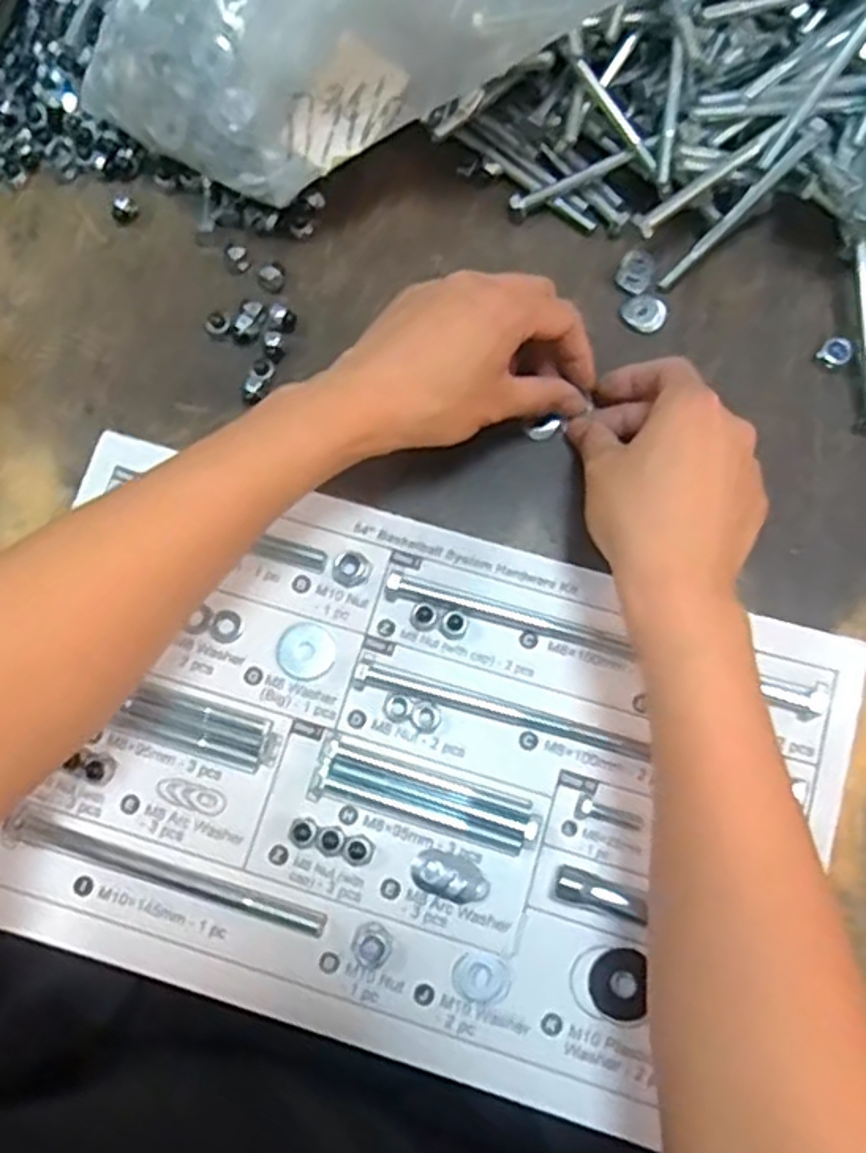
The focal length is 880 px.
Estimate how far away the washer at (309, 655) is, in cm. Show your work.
Opposite edges: (275, 651), (336, 651)
True size ≈ 3.0 cm
Size in the image = 336 − 275 = 61 px
Distance from the camera = focal length × true size ÷ size in the image = 880 × 3.0 ÷ 61 = 43.3 cm
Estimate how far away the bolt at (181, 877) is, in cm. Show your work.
Opposite edges: (12, 822), (324, 926)
True size ≈ 15.1 cm
Size in the image = √((324 − 12)² + (926 − 822)²) = 329 px
Distance from the camera = focal length × true size ÷ size in the image = 880 × 15.1 ÷ 329 = 40.4 cm
